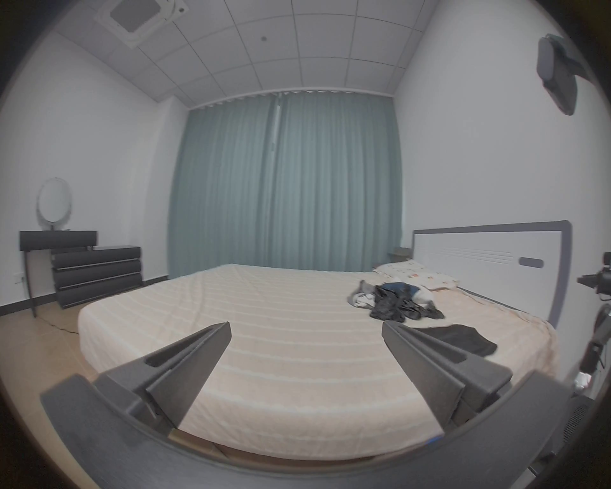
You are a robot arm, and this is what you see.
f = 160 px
[request] Along the viewing direction, how far away is the surface at <352, 313>?
[reply] 0.702 m.
[request] Report the depth value at the surface at <241, 329>.
[reply] 0.525 m.
[request] Find how much deeper the surface at <152, 246> is than the surface at <367, 311> in this image.
[reply] 1.102 m.
[request] Quick check: how far is the surface at <259, 261> from the surface at <352, 313>?
[reply] 1.500 m.
[request] What's the straight distance from the surface at <152, 246> over to the surface at <367, 311>?
[reply] 2.664 m.
[request] I need to know: is the surface at <355, 257> over 1.2 m from the camera? Write 1 for yes and 0 for no.
[reply] 1
